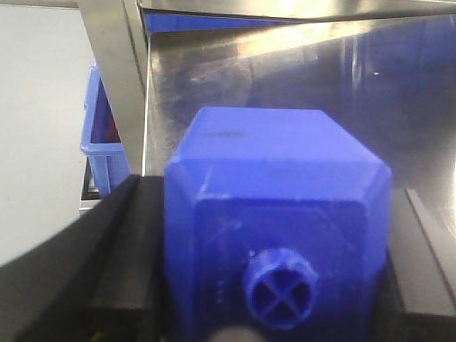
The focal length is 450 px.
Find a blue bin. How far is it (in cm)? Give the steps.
Pixel: (277, 207)
Opposite edges: (165, 229), (386, 233)
Apparent size = √((386 − 165)² + (233 − 229)²) = 221 px
Physical size ≈ 4.0 cm
Depth = focal length × physical size / apparent size = 450 × 4.0 / 221 = 8.1 cm
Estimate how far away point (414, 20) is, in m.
0.601
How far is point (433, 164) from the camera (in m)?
0.421
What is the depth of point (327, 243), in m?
0.076
